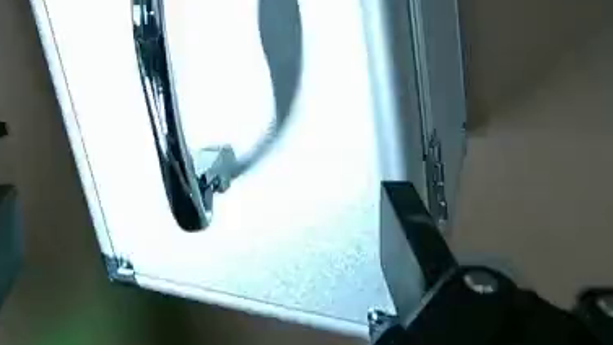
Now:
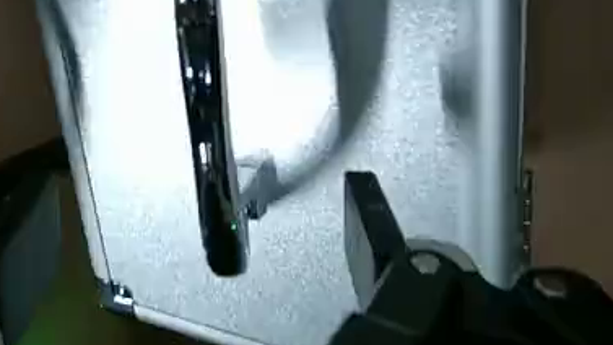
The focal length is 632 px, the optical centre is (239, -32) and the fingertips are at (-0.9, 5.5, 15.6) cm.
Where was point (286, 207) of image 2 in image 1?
[245, 181]
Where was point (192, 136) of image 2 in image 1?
[153, 131]
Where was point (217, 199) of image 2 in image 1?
[176, 176]
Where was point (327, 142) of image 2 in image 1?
[270, 128]
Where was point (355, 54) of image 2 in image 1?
[282, 60]
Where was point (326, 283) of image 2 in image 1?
[282, 241]
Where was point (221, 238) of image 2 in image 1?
[184, 204]
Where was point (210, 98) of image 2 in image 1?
[162, 101]
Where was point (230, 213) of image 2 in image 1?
[187, 185]
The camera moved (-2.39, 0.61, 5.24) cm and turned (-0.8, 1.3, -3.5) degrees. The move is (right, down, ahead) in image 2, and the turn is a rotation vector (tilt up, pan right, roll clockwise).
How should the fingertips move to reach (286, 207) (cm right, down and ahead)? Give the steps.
Match in image 1: (245, 181)
Lens distortion: small
Corrected for the turn = (245, 181) rotated by (0.8, -1.3, 3.5) degrees = (218, 171)
Shift in x = 218 - 286 = -68 px
Pixels from centre = 218 - 239 = -21 px
Depth = (focal length × move right - pixels from centre × move ahead) / shift = (632 × (-2.39) - (-21) × 5.24) / (-68) = (-1510.48 - (-110.04)) / (-68) = -1400.44 / (-68) = 20.6 cm
Right of the camera = (x - centre x) × depth / focal length = (286 - 239) × 20.6 / 632 = 1.5 cm
Down from the camera = (y - centre y) × depth / focal length = (207 - (-32)) × 20.6 / 632 = 7.8 cm
Offset = (right, down, depth) - fingertips = (1.5, 7.8, 20.6) - (-0.9, 5.5, 15.6) = (2.4, 2.3, 5.0) cm
Between the fingers? no
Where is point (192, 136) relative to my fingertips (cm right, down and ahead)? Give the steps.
Match in image 1: (153, 131)
Lens distortion: small
Corrected for the turn = (153, 131) rotated by (0.8, -1.3, 3.5) degrees = (129, 116)
Shift in x = 129 - 192 = -63 px
Pixels from centre = 129 - 239 = -110 px
Depth = (focal length × move right - pixels from centre × move ahead) / shift = (632 × (-2.39) - (-110) × 5.24) / (-63) = (-1510.48 - (-576.4)) / (-63) = -934.08 / (-63) = 14.8 cm
Right of the camera = (x - centre x) × depth / focal length = (192 - 239) × 14.8 / 632 = -1.1 cm
Down from the camera = (y - centre y) × depth / focal length = (136 - (-32)) × 14.8 / 632 = 3.9 cm
Offset = (right, down, depth) - fingertips = (-1.1, 3.9, 14.8) - (-0.9, 5.5, 15.6) = (-0.2, -1.6, -0.8) cm
Between the fingers? maybe
